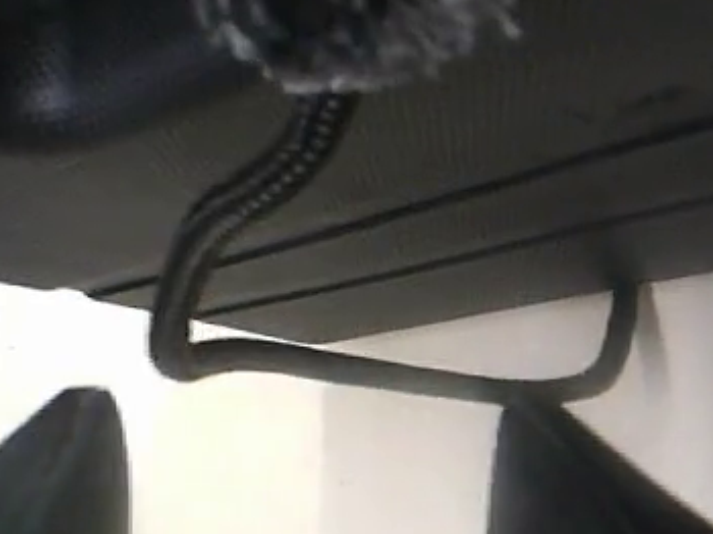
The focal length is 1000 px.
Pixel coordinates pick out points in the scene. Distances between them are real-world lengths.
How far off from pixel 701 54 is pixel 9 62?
0.105 meters

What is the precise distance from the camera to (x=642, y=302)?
281mm

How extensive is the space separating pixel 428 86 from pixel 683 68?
0.037m

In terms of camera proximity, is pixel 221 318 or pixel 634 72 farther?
pixel 221 318

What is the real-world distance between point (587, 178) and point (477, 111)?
41 millimetres

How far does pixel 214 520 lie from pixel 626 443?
0.174 meters

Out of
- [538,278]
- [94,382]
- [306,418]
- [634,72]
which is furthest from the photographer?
[94,382]

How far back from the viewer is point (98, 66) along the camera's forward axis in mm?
153

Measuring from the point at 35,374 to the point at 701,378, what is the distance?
1.083ft

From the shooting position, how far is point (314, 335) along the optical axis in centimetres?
32.2

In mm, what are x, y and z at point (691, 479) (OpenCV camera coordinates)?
(86, 55, 265)

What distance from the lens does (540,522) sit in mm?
101

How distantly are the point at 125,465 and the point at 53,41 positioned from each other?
0.072m

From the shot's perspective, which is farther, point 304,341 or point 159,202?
point 304,341

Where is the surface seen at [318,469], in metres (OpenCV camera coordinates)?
(-0.013, 0.071, 0.354)

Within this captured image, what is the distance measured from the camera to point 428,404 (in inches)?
12.85

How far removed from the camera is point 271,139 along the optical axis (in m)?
0.161

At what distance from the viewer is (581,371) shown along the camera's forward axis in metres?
0.280

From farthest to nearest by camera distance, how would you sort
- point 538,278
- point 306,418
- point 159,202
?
point 306,418
point 538,278
point 159,202

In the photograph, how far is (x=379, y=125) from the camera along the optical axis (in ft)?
0.527

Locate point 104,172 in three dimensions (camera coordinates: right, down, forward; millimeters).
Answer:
(-44, -17, 173)

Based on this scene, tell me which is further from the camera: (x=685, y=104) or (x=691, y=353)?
(x=691, y=353)

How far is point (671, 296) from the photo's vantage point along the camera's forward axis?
0.276 meters
